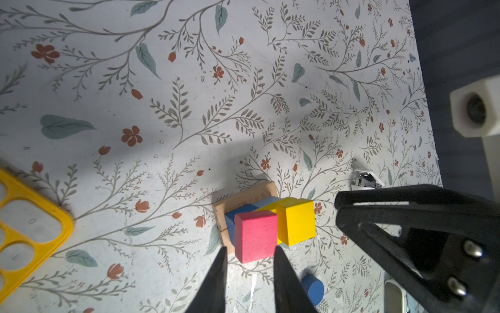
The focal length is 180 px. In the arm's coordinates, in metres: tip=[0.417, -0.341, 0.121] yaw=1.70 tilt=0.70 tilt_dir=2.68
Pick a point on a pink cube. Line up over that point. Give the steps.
Pink cube: pixel (256, 225)
Going straight down, the gripper lands at: (206, 217)
Gap right in the picture ≈ 0.019 m
Gap up in the picture ≈ 0.008 m, after correcting for the viewing angle (in raw pixels, the point is below the landing spot)
Picture right, in the arm's axes = (cos(yaw), sin(yaw)) = (cos(1.70), sin(1.70)) = (-0.129, 0.992)
Picture up, in the arm's axes = (-sin(yaw), cos(yaw)) = (-0.992, -0.129)
Move = gap right * picture right + gap up * picture up = 0.019 * (-0.129, 0.992) + 0.008 * (-0.992, -0.129) = (-0.010, 0.018) m
Target = tip + move = (0.417, -0.341) + (-0.010, 0.018) = (0.407, -0.323) m
Distance to move = sqrt((-0.010)^2 + 0.018^2) = 0.021 m
Lined up to begin with (within 0.02 m)? 0.021 >= 0.02, so no
